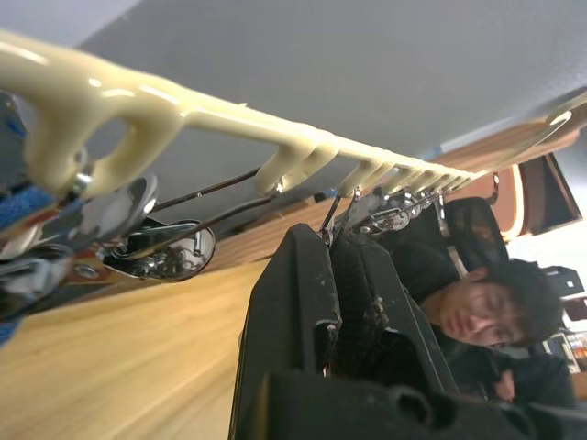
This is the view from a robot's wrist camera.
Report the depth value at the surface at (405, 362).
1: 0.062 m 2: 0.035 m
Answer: 1: 0.062 m
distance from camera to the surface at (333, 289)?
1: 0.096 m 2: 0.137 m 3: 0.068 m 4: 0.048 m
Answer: 3: 0.068 m
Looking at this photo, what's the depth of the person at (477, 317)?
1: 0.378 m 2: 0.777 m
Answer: 2: 0.777 m
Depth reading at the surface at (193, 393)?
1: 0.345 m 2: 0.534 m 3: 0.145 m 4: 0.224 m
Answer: 1: 0.345 m
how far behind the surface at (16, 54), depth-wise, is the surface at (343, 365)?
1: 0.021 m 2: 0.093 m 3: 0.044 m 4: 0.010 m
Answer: 1: 0.021 m
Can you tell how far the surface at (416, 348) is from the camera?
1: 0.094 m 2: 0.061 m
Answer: 2: 0.061 m
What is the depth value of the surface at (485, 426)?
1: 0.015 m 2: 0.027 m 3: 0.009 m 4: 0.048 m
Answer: 4: 0.048 m
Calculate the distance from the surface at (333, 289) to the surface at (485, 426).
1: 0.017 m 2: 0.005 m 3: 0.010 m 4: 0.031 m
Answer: 4: 0.031 m
